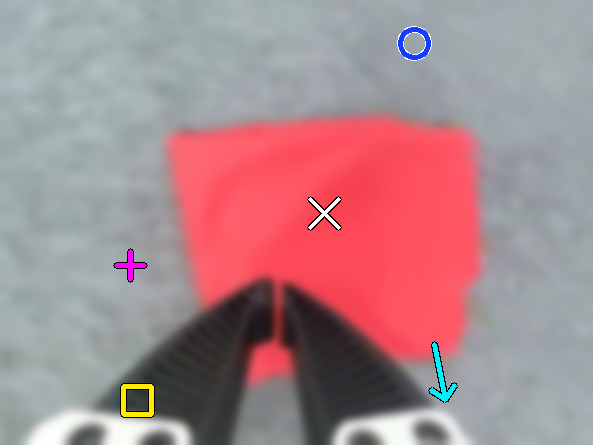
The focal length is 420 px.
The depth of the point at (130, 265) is 24.8cm.
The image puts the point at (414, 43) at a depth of 30.8cm.
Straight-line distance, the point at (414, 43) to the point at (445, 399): 25.2cm.
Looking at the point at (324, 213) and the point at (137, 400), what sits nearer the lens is the point at (137, 400).
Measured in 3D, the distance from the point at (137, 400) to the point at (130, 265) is 18.3cm.
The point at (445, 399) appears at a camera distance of 28.1cm.
